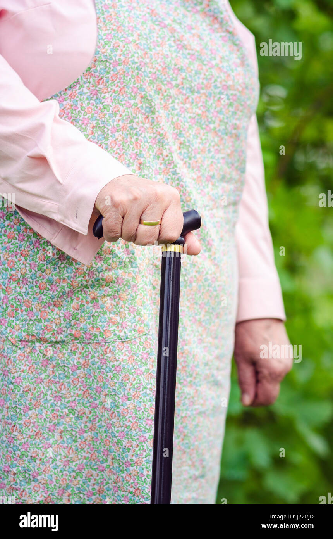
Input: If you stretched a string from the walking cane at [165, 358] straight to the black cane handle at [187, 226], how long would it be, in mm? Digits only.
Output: 162
